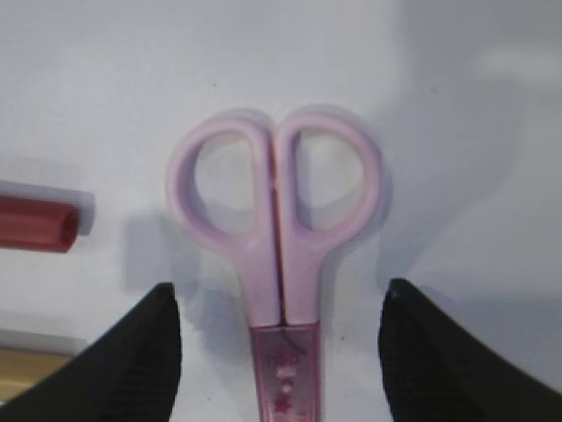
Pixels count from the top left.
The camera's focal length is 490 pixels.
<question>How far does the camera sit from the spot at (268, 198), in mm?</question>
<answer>I'd say 125 mm.</answer>
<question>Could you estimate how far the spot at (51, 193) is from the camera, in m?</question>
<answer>The camera is 0.128 m from the spot at (51, 193).</answer>
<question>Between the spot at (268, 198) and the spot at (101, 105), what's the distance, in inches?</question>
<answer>~1.9 in</answer>
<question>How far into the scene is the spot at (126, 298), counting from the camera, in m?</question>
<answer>Close to 0.135 m.</answer>
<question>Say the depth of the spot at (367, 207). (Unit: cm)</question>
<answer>Roughly 12.7 cm.</answer>
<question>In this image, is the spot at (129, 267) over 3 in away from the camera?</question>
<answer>Yes.</answer>
